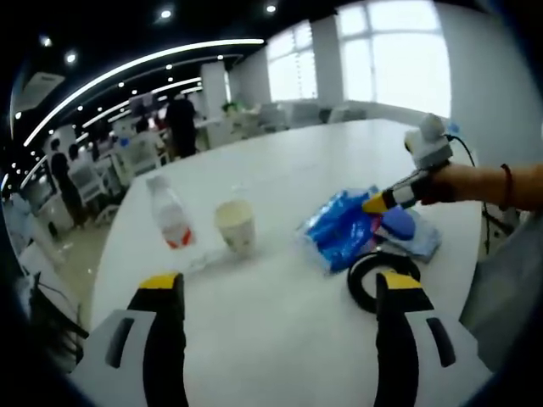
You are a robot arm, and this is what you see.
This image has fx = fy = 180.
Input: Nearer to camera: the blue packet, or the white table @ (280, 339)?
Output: The white table is closer to the camera.
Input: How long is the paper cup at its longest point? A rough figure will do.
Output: Probably 3 inches.
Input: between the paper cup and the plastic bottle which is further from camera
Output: The more distant is the paper cup.
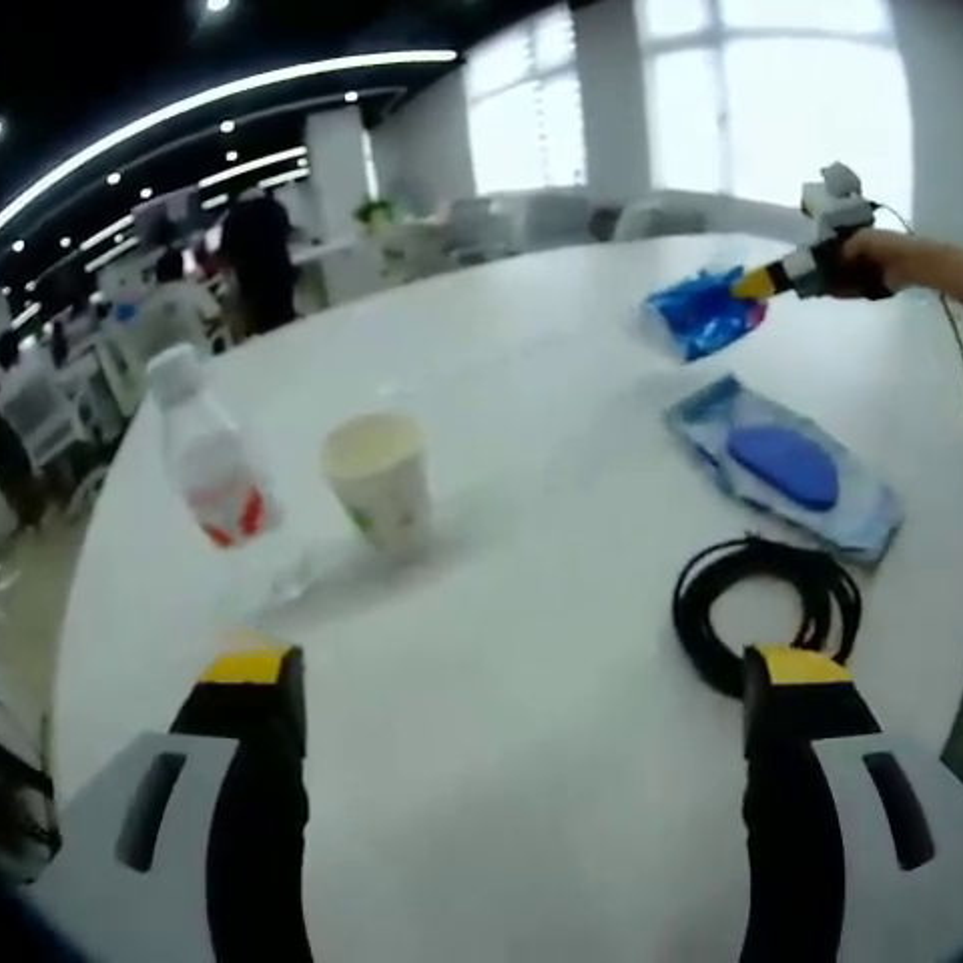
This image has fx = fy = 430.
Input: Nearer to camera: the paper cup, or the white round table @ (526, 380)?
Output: The paper cup is closer to the camera.
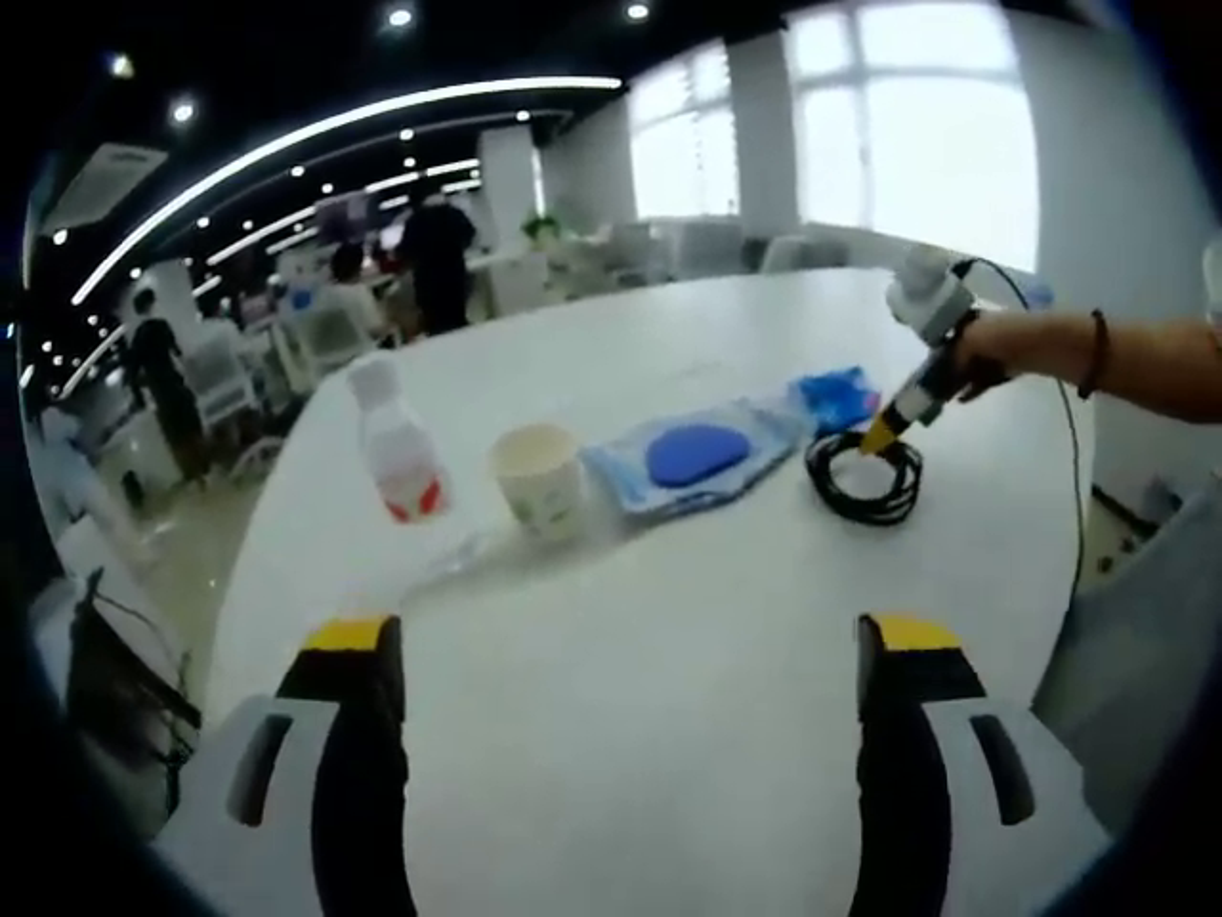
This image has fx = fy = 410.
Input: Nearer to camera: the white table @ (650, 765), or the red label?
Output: The white table is closer to the camera.
